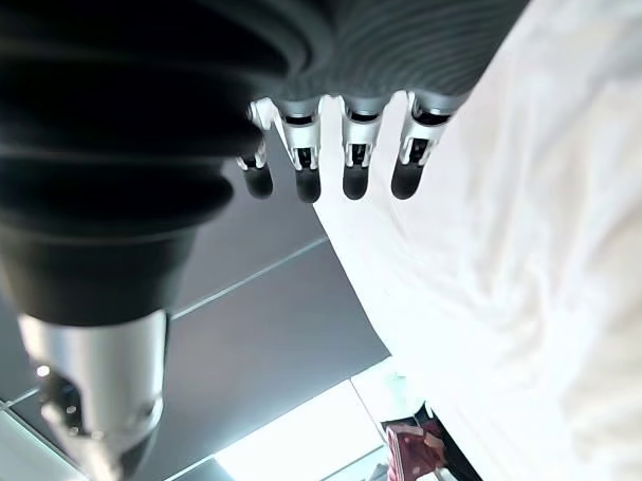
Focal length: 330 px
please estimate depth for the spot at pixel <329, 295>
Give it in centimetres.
The spot at pixel <329, 295> sits about 138.3 centimetres away.
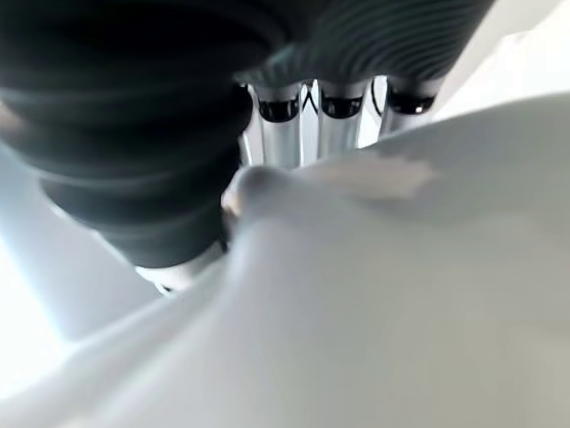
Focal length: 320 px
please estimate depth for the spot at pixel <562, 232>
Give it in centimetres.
The spot at pixel <562, 232> sits about 10.8 centimetres away.
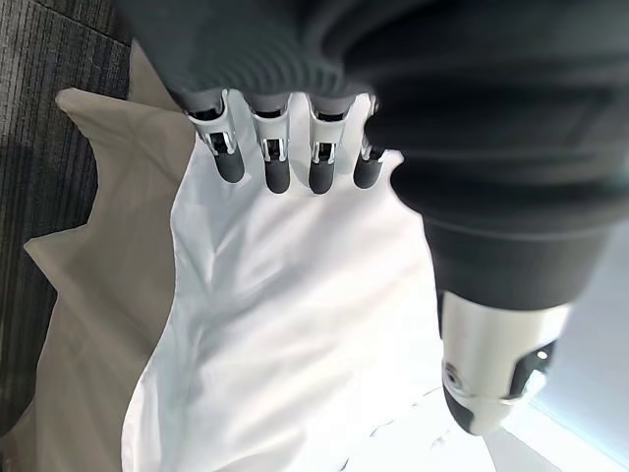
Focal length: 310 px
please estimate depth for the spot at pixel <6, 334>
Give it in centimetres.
The spot at pixel <6, 334> sits about 63.0 centimetres away.
